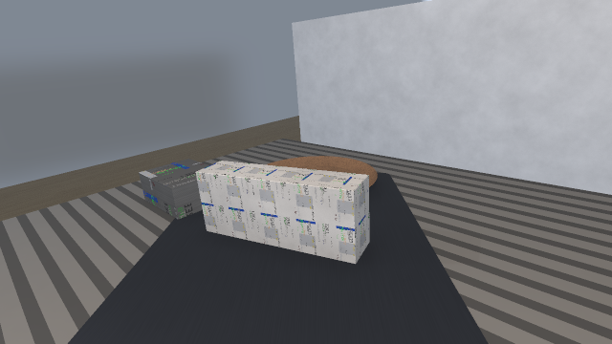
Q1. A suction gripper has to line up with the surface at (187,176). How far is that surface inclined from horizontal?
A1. ~0°

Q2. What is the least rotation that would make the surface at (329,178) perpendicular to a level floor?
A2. ~90°

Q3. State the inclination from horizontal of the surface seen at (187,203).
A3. ~90°

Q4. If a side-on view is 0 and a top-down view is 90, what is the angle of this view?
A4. ~19°

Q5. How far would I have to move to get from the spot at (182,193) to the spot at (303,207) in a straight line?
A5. ~25.1 cm

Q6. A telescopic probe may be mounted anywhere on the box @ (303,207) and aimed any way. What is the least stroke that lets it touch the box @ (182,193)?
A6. ~6.0 cm

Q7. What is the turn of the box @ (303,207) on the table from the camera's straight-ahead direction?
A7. ~61°

